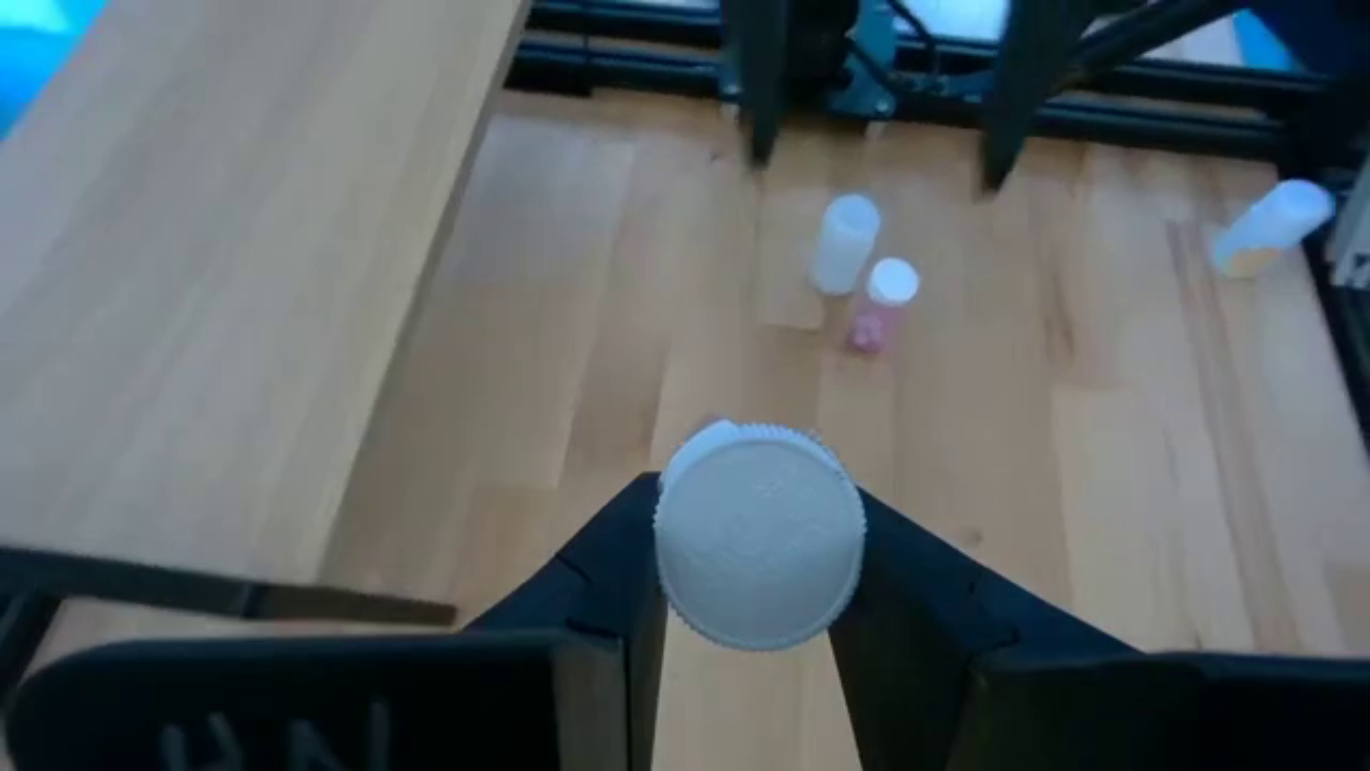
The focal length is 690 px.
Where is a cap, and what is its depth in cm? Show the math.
Location: (668, 562)
Opposite edges: (749, 650), (768, 424)
Size in pixels = √((768 - 749)² + (650 - 424)²) = 227 px
Real size ≈ 2.8 cm
Distance from the camera = focal length · real size / size in pixels = 690 · 2.8 / 227 = 8.5 cm
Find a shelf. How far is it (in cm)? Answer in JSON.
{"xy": [215, 236], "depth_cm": 27.8}
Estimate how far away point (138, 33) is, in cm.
32.6
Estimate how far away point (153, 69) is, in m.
0.316
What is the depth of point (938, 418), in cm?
41.0
